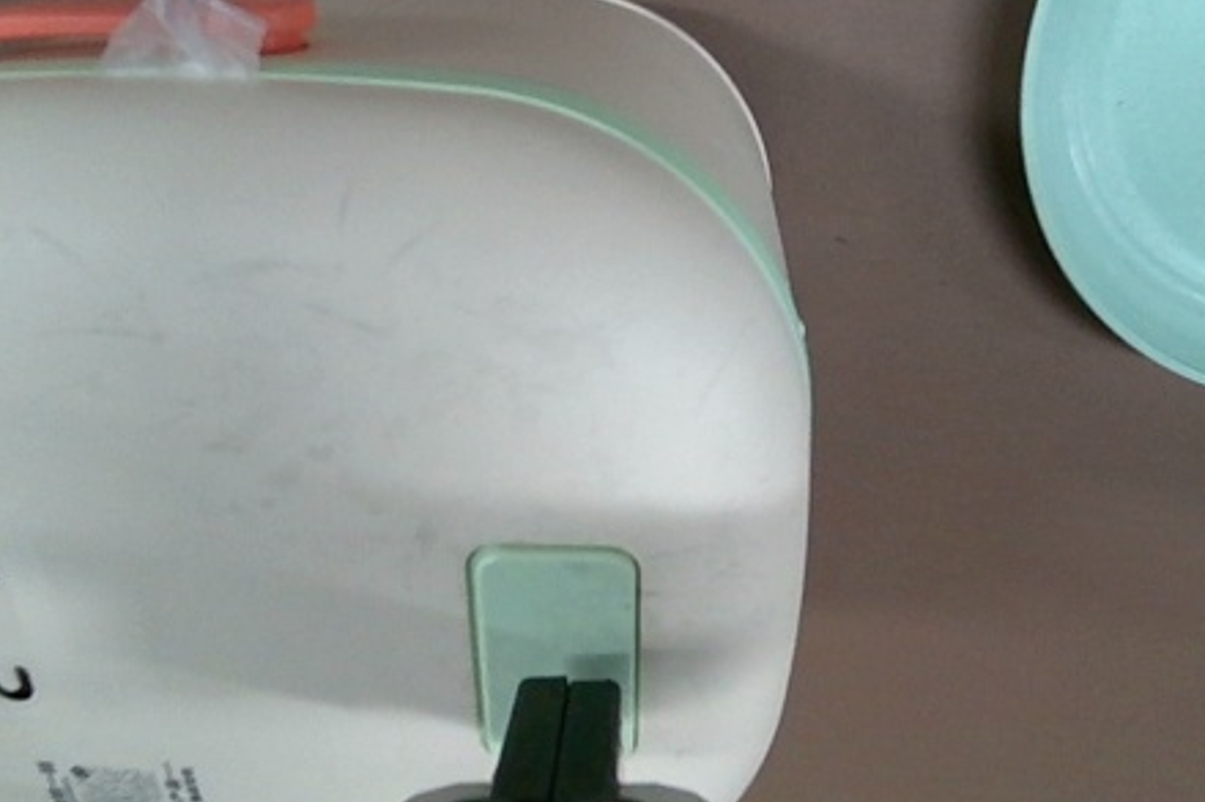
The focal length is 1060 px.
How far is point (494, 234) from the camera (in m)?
0.14
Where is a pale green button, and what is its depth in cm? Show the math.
Position in the image: (554, 622)
Edges: (472, 648), (639, 648)
Size in pixels = 639 - 472 = 167 px
True size ~ 2.6 cm
Depth = focal length * true size / size in pixels = 1060 * 2.6 / 167 = 16.5 cm
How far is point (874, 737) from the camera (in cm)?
41.2
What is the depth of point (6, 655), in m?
0.17
